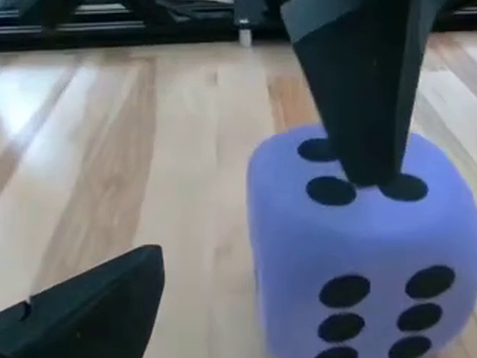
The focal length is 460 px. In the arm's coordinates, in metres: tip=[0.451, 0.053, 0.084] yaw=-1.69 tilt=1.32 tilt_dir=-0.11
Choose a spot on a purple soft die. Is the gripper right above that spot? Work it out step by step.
Purple soft die: pixel (362, 249)
Going straight down, the gripper lands: below the picture
Error right in the picture ≈ 0.010 m
Error up in the picture ≈ 0.026 m
Picture right, in the arm's axes = (cos(yaw), sin(yaw)) = (cos(-1.69), sin(-1.69)) = (-0.119, -0.993)
Picture up, in the arm's axes = (-sin(yaw), cos(yaw)) = (0.993, -0.119)
Move = error right * picture right + error up * picture up = 0.010 * (-0.119, -0.993) + 0.026 * (0.993, -0.119) = (0.025, -0.013) m
New position = tip + move = (0.451, 0.053) + (0.025, -0.013) = (0.476, 0.040) m
Length of the move = sqrt(0.025^2 + (-0.013)^2) = 0.028 m
Lined up (within 0.02 m)? 0.028 >= 0.02, so no
